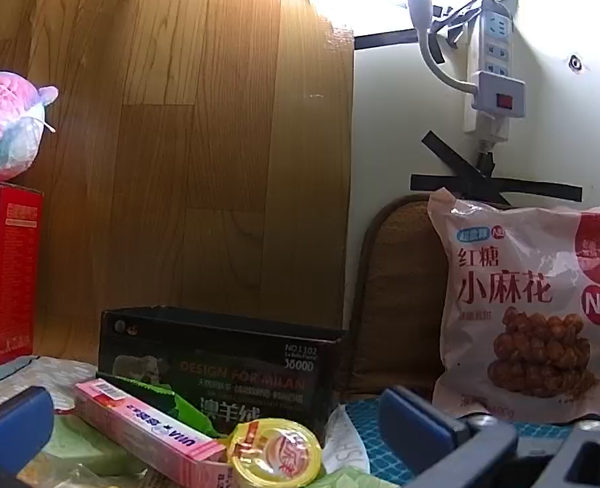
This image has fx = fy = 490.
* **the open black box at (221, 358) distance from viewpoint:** 0.346 m.
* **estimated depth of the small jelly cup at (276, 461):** 0.217 m.
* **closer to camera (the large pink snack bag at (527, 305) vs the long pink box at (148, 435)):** The long pink box.
